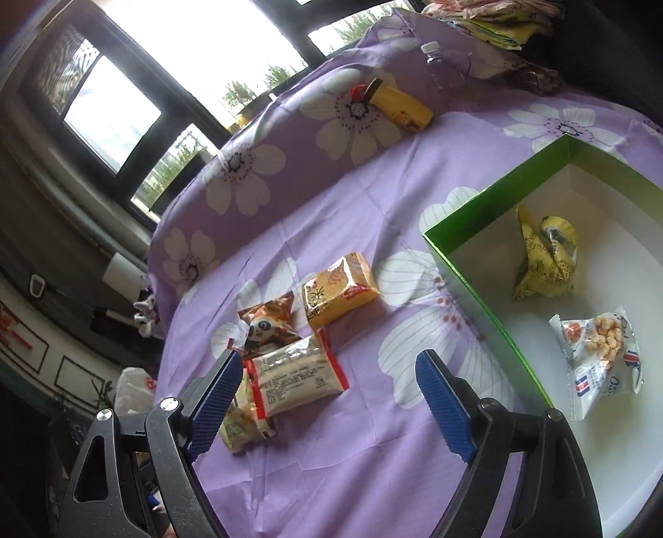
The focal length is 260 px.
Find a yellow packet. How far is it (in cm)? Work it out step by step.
Pixel: (344, 286)
Opposite edges: (304, 307), (371, 271)
Size in the image = √((371 - 304)² + (307 - 271)²) = 76 px
True size ≈ 8.2 cm
Depth = focal length × true size / size in the image = 260 × 8.2 / 76 = 28.1 cm
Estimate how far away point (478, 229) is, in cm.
18.6
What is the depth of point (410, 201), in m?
0.309
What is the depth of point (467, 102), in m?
0.364
